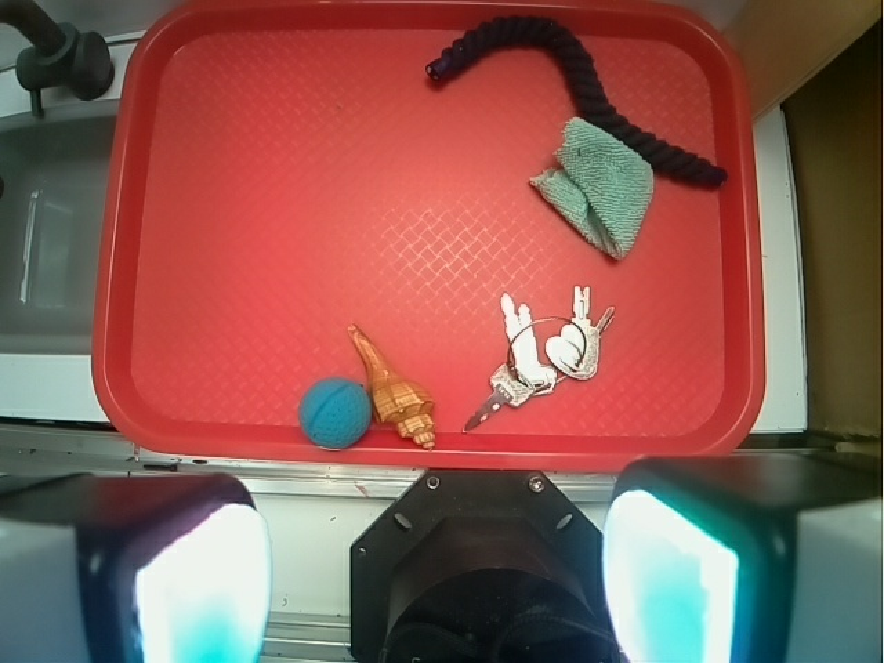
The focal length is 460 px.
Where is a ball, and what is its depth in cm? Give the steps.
Position in the image: (336, 406)
Opposite edges: (299, 413), (370, 413)
Size in the image = 370 - 299 = 71 px
Actual size ≈ 4.2 cm
Depth = focal length · actual size / size in the image = 460 · 4.2 / 71 = 27.2 cm
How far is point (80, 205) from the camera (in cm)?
32.2
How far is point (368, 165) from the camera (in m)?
0.303
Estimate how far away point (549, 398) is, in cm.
28.8
